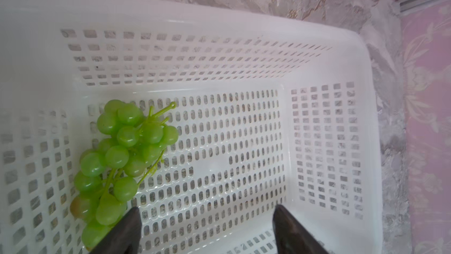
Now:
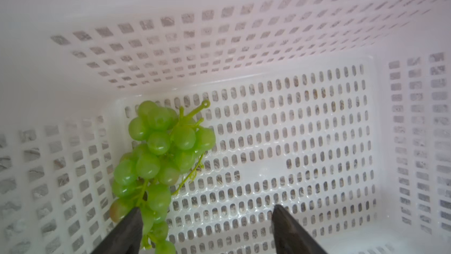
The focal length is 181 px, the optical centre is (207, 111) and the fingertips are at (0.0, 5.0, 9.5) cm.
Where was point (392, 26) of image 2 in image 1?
[292, 66]
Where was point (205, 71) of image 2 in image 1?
[162, 80]
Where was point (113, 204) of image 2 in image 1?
[75, 199]
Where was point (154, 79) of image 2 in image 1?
[117, 81]
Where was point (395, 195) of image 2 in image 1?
[296, 181]
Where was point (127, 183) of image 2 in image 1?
[95, 174]
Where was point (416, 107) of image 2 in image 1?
[305, 120]
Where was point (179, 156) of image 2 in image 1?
[146, 149]
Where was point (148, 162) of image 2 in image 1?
[118, 153]
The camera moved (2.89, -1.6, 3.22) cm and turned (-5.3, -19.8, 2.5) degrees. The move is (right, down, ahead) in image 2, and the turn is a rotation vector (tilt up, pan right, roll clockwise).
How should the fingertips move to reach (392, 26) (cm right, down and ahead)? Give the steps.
Same point in image 1: (292, 66)
Lens distortion: small
With the camera's turn undone = (292, 66) rotated by (5.3, 19.8, -2.5) degrees = (390, 25)
Parallax in x = 390 - 392 = -2 px, too small to triangulate
Depth by eye ≈ 15.2 cm
Right of the camera ≈ 15.5 cm
Down from the camera ≈ -6.7 cm
From the fingertips = (right, down, depth) - fingertips = (15.5, -6.7, 15.2) - (0.0, 5.0, 9.5) = (15.5, -11.7, 5.7) cm
Between the fingers? no
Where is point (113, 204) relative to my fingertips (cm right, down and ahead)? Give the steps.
Same point in image 1: (75, 199)
Lens distortion: small
With the camera's turn undone = (75, 199) rotated by (5.3, 19.8, -2.5) degrees = (160, 171)
Parallax in x = 160 - 113 = 47 px
Pixels from centre = 160 - 207 = -47 px
Depth = (focal length · move right - pixels from centre · move ahead) / parallax = (181 · 2.89 - (-47) · 3.22) / 47 = (523.09 - (-151.34)) / 47 = 674.43 / 47 = 14.3 cm
Right of the camera ≈ -7.4 cm
Down from the camera ≈ 6.8 cm
From the fingertips = (right, down, depth) - fingertips = (-7.4, 6.8, 14.3) - (0.0, 5.0, 9.5) = (-7.4, 1.8, 4.8) cm
Between the fingers? no
